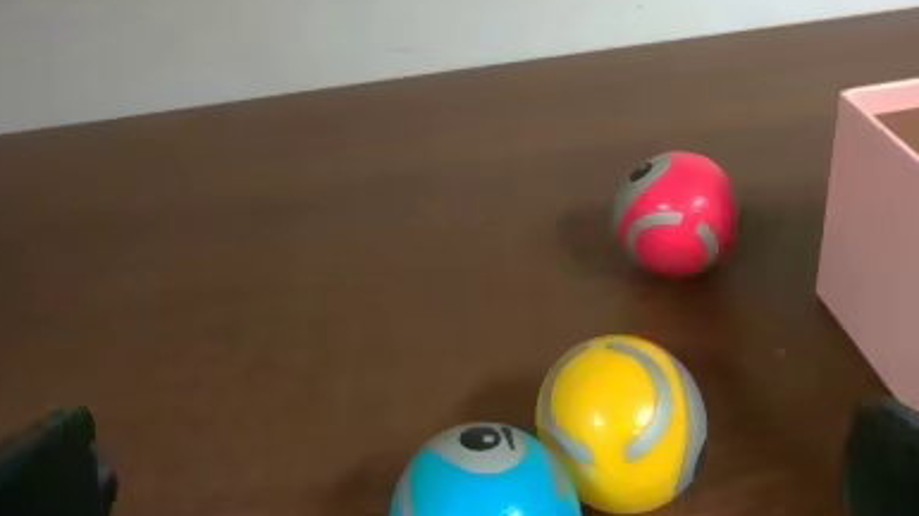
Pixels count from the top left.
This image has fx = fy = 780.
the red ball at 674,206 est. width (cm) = 5.5
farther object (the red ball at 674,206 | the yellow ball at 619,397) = red ball
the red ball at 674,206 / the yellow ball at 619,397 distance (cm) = 12.1
